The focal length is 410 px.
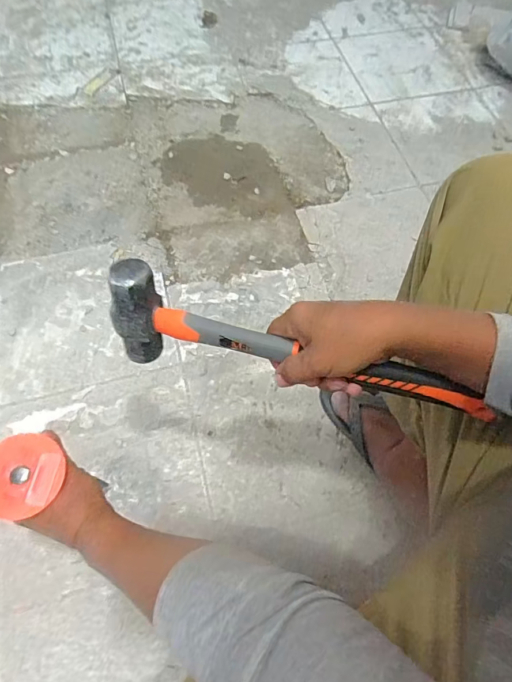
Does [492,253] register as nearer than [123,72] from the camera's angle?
Yes

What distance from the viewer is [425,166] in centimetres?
96.8

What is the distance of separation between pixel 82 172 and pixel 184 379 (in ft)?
1.85

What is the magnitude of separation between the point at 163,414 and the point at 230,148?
66.4 centimetres

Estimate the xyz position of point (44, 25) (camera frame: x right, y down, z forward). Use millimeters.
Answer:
(-584, -879, 1221)

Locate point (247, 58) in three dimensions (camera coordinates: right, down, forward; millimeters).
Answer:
(-16, -766, 1150)

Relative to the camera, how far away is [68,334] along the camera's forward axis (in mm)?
766

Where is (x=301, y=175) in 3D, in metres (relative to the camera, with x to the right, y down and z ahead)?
(0.109, -0.376, 0.956)

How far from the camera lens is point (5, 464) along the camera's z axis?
0.40 meters

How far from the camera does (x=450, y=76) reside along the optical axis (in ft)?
3.82

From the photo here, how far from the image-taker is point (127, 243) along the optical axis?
0.86m

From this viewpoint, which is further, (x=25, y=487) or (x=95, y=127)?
(x=95, y=127)

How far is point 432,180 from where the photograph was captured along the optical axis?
3.113 ft

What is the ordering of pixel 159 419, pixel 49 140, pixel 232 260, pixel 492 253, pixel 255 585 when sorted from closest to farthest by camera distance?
pixel 255 585 → pixel 492 253 → pixel 159 419 → pixel 232 260 → pixel 49 140

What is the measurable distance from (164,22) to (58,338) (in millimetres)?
1010

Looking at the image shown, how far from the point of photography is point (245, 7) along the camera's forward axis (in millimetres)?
1256

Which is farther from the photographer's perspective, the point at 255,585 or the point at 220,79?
the point at 220,79

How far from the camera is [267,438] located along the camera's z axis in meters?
0.67

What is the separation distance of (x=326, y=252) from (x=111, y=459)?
55.5cm

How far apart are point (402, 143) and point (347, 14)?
55.8 centimetres

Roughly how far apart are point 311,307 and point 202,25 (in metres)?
1.25

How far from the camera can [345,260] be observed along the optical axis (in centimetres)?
84.6

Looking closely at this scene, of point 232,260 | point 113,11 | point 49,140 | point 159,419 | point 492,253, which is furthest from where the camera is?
point 113,11
